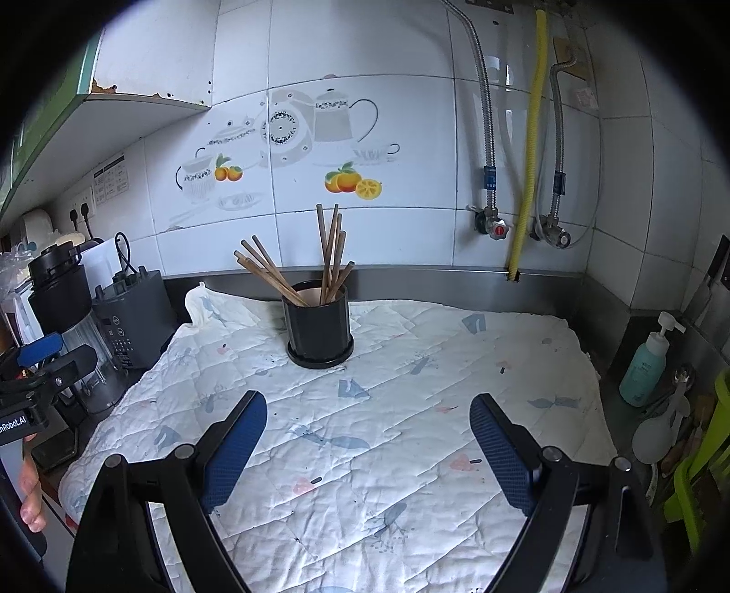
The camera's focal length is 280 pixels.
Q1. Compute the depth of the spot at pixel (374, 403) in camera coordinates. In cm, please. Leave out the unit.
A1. 36.9

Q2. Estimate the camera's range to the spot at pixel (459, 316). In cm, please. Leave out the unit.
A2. 49.8

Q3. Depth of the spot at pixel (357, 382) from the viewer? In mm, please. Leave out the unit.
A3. 406

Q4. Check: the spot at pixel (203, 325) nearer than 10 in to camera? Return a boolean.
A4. False

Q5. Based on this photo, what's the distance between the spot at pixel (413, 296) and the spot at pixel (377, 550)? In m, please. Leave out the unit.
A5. 0.420

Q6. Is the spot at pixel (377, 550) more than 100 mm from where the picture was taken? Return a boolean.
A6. True

